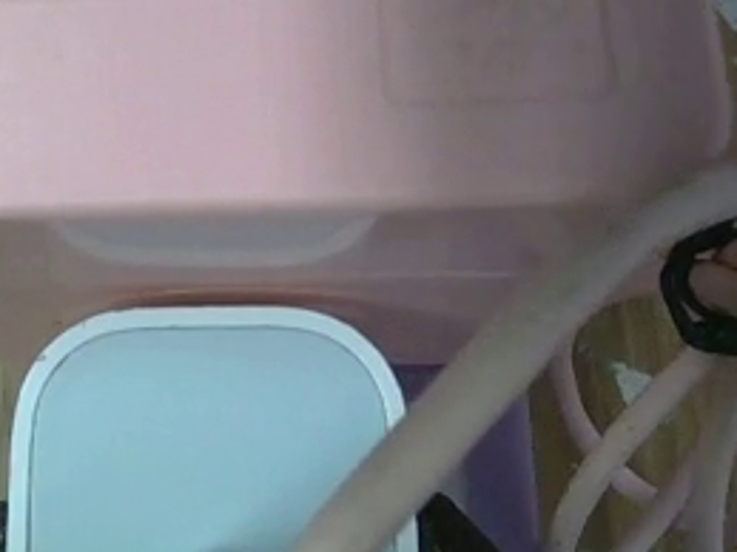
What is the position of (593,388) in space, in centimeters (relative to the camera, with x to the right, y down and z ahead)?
(3.0, 1.5, 15.9)

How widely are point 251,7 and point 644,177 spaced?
0.024m

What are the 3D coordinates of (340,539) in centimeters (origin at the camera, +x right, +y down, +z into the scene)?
(-0.2, 1.6, 7.1)

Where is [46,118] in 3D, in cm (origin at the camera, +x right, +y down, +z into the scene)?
(-1.9, -0.9, 6.2)

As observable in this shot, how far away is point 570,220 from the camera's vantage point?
0.066 metres

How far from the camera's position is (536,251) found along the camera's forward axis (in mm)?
72

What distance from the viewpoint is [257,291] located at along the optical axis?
3.14 inches

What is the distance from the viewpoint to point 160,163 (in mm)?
62

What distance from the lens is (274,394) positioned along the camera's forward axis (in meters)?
0.078

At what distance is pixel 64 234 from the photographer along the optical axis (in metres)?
0.065

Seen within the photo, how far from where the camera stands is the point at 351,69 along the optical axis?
0.064 metres

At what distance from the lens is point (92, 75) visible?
0.063 meters

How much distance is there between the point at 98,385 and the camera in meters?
0.076

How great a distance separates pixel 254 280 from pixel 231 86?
0.056 ft
